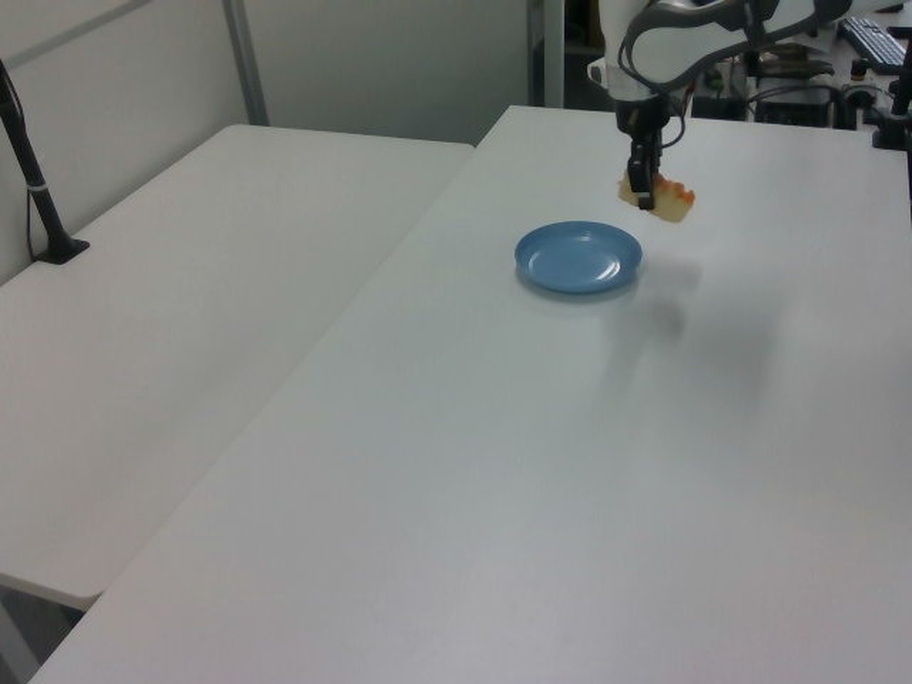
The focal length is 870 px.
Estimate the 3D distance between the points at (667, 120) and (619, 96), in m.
0.086
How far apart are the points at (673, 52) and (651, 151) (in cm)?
24.5
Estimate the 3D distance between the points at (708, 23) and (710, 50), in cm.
3.1
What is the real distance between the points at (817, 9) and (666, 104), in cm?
30.0
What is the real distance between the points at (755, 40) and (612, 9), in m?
0.215
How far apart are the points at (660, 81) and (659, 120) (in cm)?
16.8
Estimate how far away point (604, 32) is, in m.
1.137
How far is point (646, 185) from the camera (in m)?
1.238
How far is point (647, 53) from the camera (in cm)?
102.0
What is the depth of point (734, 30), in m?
0.967
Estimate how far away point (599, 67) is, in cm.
121.1
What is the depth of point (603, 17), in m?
1.126
